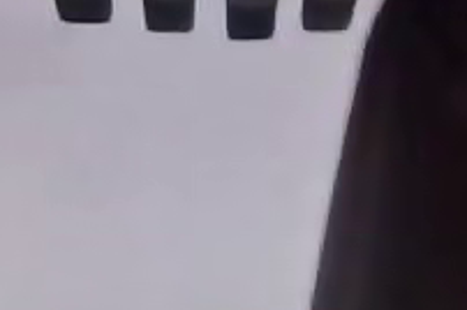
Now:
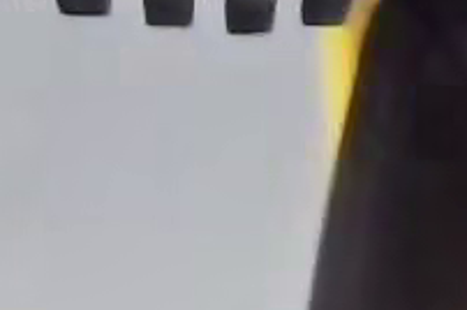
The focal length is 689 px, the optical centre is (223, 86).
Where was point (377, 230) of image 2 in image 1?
on the gripper
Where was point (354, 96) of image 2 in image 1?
on the gripper
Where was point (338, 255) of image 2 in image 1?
on the gripper
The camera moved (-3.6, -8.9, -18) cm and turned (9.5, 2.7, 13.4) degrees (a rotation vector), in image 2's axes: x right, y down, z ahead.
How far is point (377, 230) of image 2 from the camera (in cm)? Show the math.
Match in image 1: it moves with the camera, so can't triangulate
Depth ≈ 6.5 cm
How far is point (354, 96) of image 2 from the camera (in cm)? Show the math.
Match in image 1: it moves with the camera, so can't triangulate
Depth ≈ 7.4 cm
